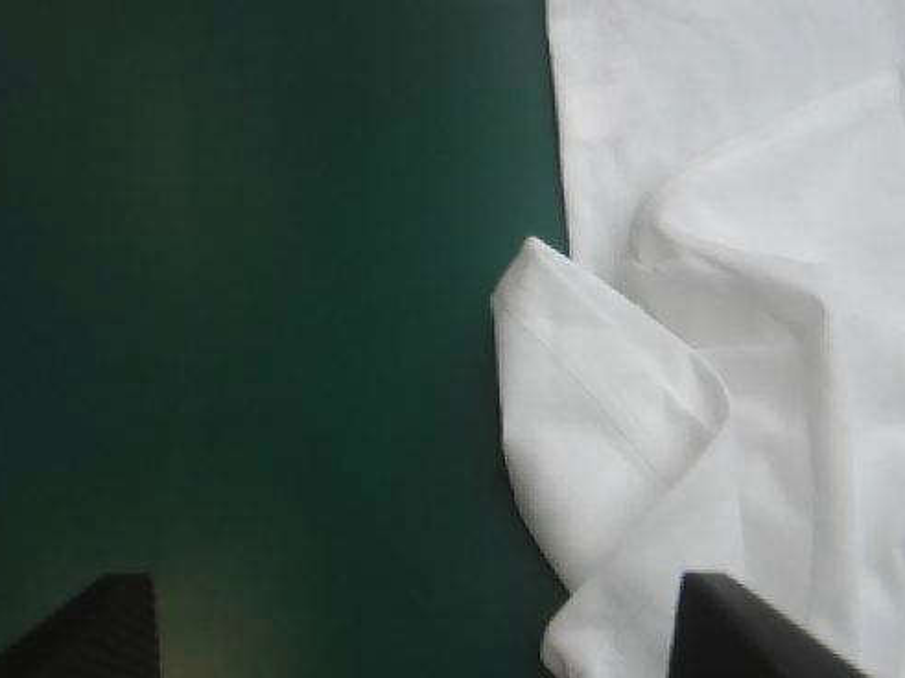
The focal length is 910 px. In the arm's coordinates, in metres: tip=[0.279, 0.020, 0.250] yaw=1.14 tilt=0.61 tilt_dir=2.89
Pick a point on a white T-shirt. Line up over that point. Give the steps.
White T-shirt: pixel (787, 277)
Where the gripper would land: (490, 621)
Gap right in the image ≈ 0.101 m
Gap up in the image ≈ 0.105 m
Image right, in the arm's axes = (cos(yaw), sin(yaw)) = (cos(1.14), sin(1.14)) = (0.418, 0.909)
Image up, in the arm's axes = (-sin(yaw), cos(yaw)) = (-0.909, 0.418)
Move = gap right · image right + gap up · image up = 0.101 · (0.418, 0.909) + 0.105 · (-0.909, 0.418) = (-0.053, 0.136) m
Goal = tip + move = (0.279, 0.020) + (-0.053, 0.136) = (0.226, 0.156) m
Distance to move = √((-0.053)² + 0.136²) = 0.146 m
Lined up before the move (within 0.02 m)? 0.146 ≥ 0.02, so no
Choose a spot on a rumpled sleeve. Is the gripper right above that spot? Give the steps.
Rumpled sleeve: pixel (605, 424)
Where the gripper would land: (490, 621)
Gap right in the image ≈ 0.040 m
Gap up in the image ≈ 0.060 m
Image right, in the arm's axes = (cos(yaw), sin(yaw)) = (cos(1.14), sin(1.14)) = (0.418, 0.909)
Image up, in the arm's axes = (-sin(yaw), cos(yaw)) = (-0.909, 0.418)
Move = gap right · image right + gap up · image up = 0.040 · (0.418, 0.909) + 0.060 · (-0.909, 0.418) = (-0.038, 0.061) m
Goal = tip + move = (0.279, 0.020) + (-0.038, 0.061) = (0.241, 0.081) m
Distance to move = √((-0.038)² + 0.061²) = 0.072 m
Lined up (within 0.02 m)? 0.072 ≥ 0.02, so no
